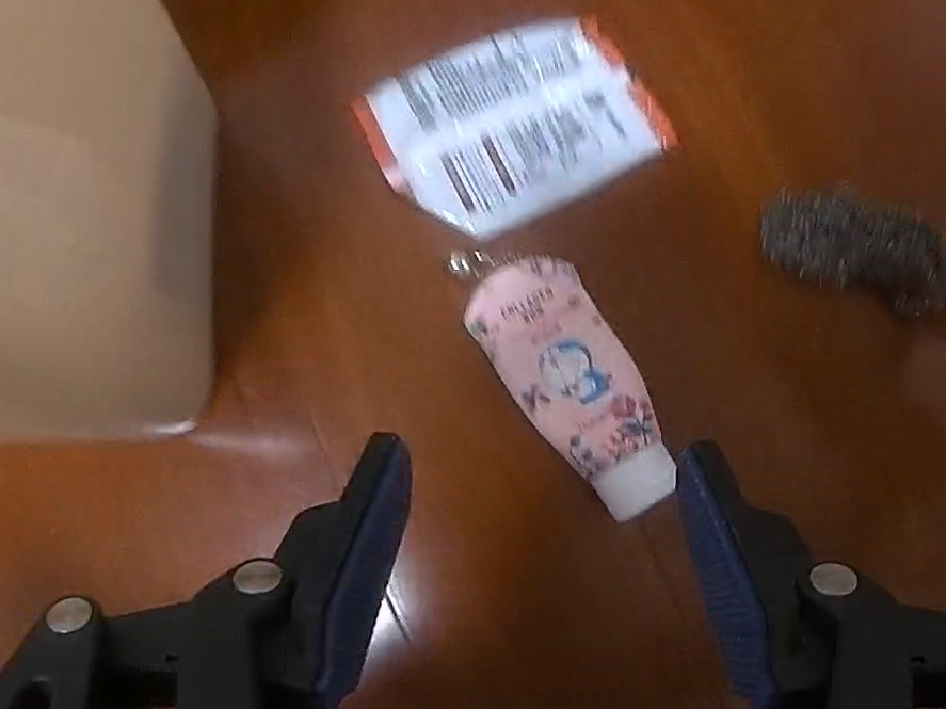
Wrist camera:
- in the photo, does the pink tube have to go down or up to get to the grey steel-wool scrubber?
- up
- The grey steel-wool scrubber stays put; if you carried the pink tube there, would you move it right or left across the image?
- right
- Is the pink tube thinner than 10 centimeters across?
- yes
